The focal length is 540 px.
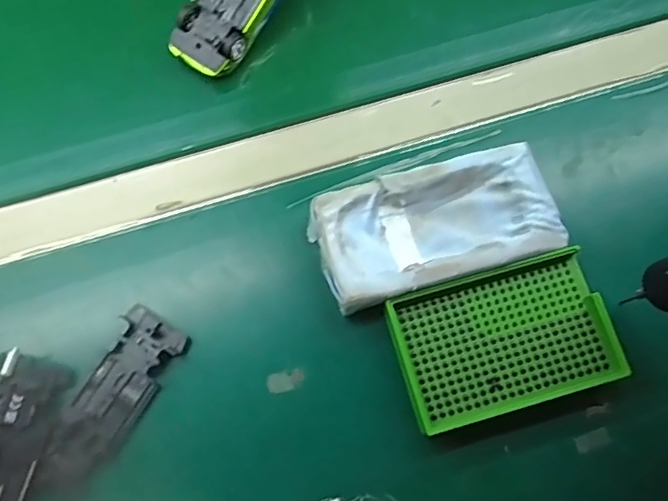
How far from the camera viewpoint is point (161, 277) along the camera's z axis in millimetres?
381

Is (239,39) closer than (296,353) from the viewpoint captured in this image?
No

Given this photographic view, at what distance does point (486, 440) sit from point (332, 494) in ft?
0.36

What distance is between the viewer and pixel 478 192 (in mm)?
382

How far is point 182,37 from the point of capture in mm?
423

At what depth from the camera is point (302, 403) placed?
36.3cm

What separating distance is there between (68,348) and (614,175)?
41.2 centimetres

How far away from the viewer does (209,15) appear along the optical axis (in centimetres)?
42.0

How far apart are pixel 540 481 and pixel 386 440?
0.340 feet

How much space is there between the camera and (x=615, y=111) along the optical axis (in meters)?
0.42

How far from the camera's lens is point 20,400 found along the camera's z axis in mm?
340

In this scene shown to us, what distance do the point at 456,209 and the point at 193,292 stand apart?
0.19 meters

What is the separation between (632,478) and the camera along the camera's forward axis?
1.148ft

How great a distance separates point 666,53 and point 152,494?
1.681 ft

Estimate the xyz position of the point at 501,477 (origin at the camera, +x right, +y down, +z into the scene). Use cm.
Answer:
(11.0, 14.9, 35.0)

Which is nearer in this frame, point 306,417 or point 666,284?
point 666,284

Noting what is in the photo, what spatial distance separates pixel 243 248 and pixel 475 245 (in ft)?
0.54

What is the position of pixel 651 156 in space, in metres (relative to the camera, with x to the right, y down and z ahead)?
(0.239, -0.070, 0.415)

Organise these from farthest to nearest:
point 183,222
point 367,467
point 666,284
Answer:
1. point 183,222
2. point 367,467
3. point 666,284

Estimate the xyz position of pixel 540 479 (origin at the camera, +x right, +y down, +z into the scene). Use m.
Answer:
(0.136, 0.150, 0.350)

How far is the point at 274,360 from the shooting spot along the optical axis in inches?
14.49

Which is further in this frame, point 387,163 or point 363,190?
point 387,163

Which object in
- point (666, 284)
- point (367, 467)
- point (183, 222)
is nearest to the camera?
point (666, 284)
